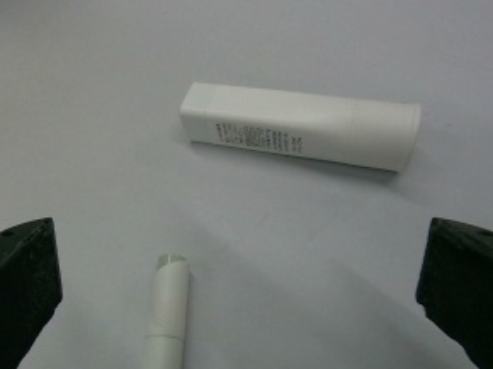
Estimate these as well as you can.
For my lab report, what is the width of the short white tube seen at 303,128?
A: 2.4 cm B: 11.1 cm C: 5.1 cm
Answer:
A
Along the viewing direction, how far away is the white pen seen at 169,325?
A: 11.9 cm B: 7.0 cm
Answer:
A
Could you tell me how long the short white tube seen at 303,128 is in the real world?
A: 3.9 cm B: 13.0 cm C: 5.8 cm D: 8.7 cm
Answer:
D
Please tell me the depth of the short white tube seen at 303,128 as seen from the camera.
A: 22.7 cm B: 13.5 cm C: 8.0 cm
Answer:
B
